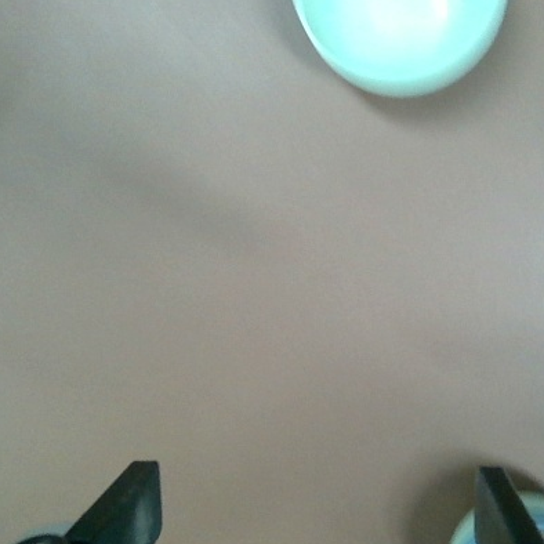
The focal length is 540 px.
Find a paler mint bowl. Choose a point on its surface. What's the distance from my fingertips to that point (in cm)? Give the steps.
Where the fingertips would meet: at (318, 494), depth ≈ 16.4 cm
Paler mint bowl: at (396, 17), depth ≈ 37.4 cm
Forward = object depth - fingertip depth = 37.4 - 16.4 = 21.0 cm
Right of the fingertips ≈ 4.2 cm
Down from the fingertips ≈ -25.5 cm
Distance = sqrt(forward^2 + right^2 + down^2) = sqrt(21.0^2 + 4.2^2 + (-25.5)^2) = 33.3 cm
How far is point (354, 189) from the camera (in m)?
0.41
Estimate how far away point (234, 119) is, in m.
0.41
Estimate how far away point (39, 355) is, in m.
0.46
